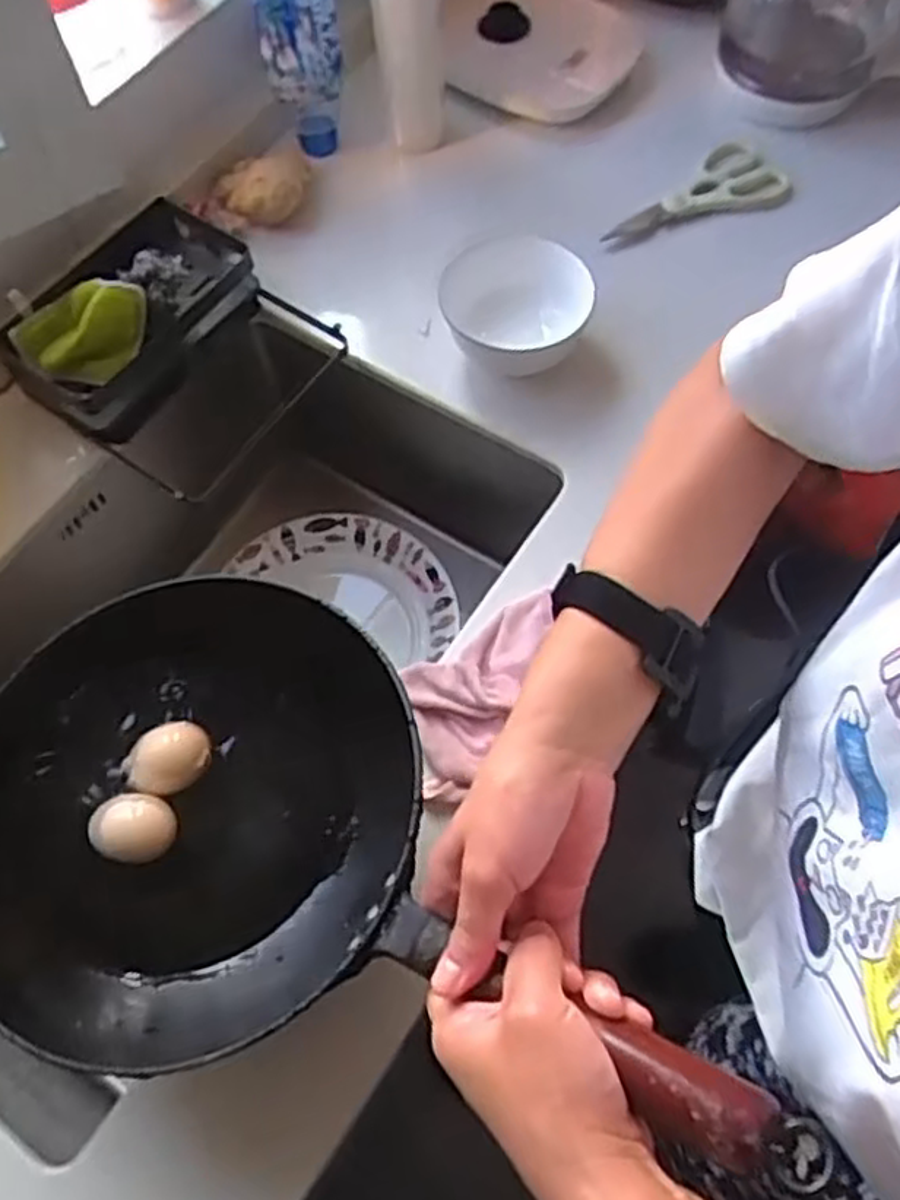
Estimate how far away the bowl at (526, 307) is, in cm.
77.3
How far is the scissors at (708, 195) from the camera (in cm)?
86.2
